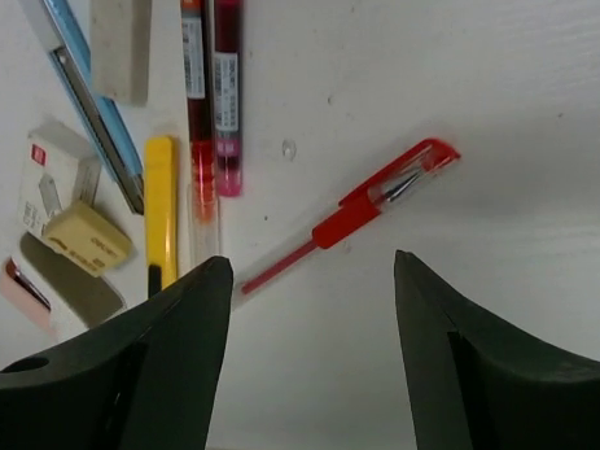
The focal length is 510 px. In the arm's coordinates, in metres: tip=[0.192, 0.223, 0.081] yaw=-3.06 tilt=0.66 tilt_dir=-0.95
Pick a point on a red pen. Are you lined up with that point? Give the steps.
Red pen: at (346, 218)
Where the gripper would land, going straight down: (366, 208)
Offset right in the image ~ -0.007 m
Offset up in the image ~ -0.005 m
Image right, in the arm's axes = (cos(yaw), sin(yaw)) = (cos(-3.06), sin(-3.06)) = (-0.997, -0.082)
Image up, in the arm's axes = (-sin(yaw), cos(yaw)) = (0.082, -0.997)
Move = offset right * image right + offset up * image up = -0.007 * (-0.997, -0.082) + (-0.005) * (0.082, -0.997) = (0.007, 0.006) m
Target = tip + move = (0.192, 0.223) + (0.007, 0.006) = (0.199, 0.229) m
Length of the move = sqrt(0.007**2 + 0.006**2) = 0.009 m
Lined up (within 0.02 m)? 0.009 < 0.02, so yes
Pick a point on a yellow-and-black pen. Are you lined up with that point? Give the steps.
Yellow-and-black pen: at (160, 209)
Where the gripper would land, going straight down: (366, 208)
Offset right in the image ~ -0.094 m
Offset up in the image ~ -0.010 m
Image right, in the arm's axes = (cos(yaw), sin(yaw)) = (cos(-3.06), sin(-3.06)) = (-0.997, -0.082)
Image up, in the arm's axes = (-sin(yaw), cos(yaw)) = (0.082, -0.997)
Move = offset right * image right + offset up * image up = -0.094 * (-0.997, -0.082) + (-0.010) * (0.082, -0.997) = (0.093, 0.018) m
Target = tip + move = (0.192, 0.223) + (0.093, 0.018) = (0.285, 0.241) m
Length of the move = sqrt(0.093**2 + 0.018**2) = 0.095 m
Lined up (within 0.02 m)? 0.095 >= 0.02, so no
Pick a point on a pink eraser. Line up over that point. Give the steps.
Pink eraser: at (25, 285)
Where the gripper would land, going straight down: (366, 208)
Offset right in the image ~ -0.177 m
Offset up in the image ~ -0.057 m
Image right, in the arm's axes = (cos(yaw), sin(yaw)) = (cos(-3.06), sin(-3.06)) = (-0.997, -0.082)
Image up, in the arm's axes = (-sin(yaw), cos(yaw)) = (0.082, -0.997)
Move = offset right * image right + offset up * image up = -0.177 * (-0.997, -0.082) + (-0.057) * (0.082, -0.997) = (0.172, 0.071) m
Target = tip + move = (0.192, 0.223) + (0.172, 0.071) = (0.364, 0.294) m
Length of the move = sqrt(0.172**2 + 0.071**2) = 0.186 m
Lined up before the move (within 0.02 m)? 0.186 >= 0.02, so no
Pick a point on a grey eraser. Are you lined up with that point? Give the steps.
Grey eraser: at (121, 5)
Where the gripper would land, going straight down: (366, 208)
Offset right in the image ~ -0.094 m
Offset up in the image ~ 0.075 m
Image right, in the arm's axes = (cos(yaw), sin(yaw)) = (cos(-3.06), sin(-3.06)) = (-0.997, -0.082)
Image up, in the arm's axes = (-sin(yaw), cos(yaw)) = (0.082, -0.997)
Move = offset right * image right + offset up * image up = -0.094 * (-0.997, -0.082) + 0.075 * (0.082, -0.997) = (0.100, -0.067) m
Target = tip + move = (0.192, 0.223) + (0.100, -0.067) = (0.292, 0.156) m
Length of the move = sqrt(0.100**2 + (-0.067)**2) = 0.120 m
Lined up (within 0.02 m)? 0.120 >= 0.02, so no
